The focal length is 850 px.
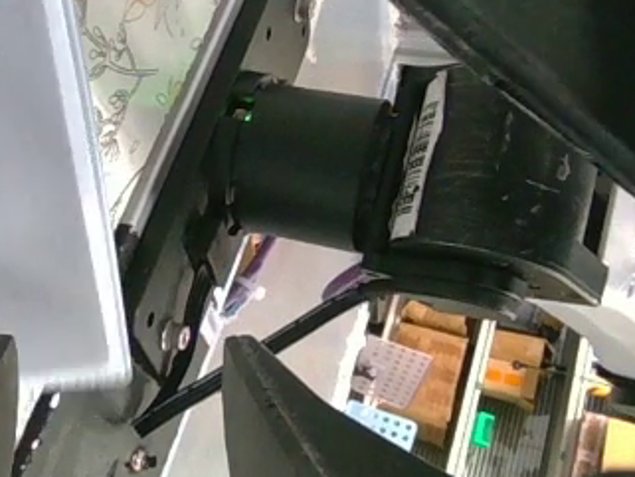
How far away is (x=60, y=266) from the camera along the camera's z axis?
0.489ft

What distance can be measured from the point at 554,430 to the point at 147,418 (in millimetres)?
3719

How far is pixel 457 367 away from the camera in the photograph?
393.7 centimetres

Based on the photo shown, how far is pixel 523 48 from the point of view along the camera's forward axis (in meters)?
0.14

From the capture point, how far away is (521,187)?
0.971 ft

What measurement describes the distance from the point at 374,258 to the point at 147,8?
0.396ft

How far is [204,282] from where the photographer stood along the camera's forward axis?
1.150 ft

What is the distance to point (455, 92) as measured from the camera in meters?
0.31

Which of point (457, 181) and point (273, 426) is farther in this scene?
point (457, 181)

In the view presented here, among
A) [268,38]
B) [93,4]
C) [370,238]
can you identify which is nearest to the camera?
[93,4]

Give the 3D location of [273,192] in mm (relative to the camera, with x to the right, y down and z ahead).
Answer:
(-18, -18, 334)

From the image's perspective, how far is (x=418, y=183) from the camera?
30.7 centimetres

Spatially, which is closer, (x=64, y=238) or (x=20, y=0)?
(x=20, y=0)

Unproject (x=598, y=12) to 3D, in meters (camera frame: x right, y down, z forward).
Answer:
(0.043, -0.035, 0.145)

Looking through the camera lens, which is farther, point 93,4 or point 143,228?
point 143,228

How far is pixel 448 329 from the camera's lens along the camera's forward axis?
3996 millimetres

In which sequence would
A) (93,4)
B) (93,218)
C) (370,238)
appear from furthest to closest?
(370,238)
(93,4)
(93,218)

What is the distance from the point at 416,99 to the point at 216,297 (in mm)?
124

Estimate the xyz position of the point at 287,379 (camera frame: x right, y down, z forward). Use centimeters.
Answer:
(-0.5, 1.9, 12.0)

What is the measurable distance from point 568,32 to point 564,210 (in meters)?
0.16

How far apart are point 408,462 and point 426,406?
385.4 cm

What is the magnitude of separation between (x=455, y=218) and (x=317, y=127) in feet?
0.22

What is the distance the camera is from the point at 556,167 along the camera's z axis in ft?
0.99
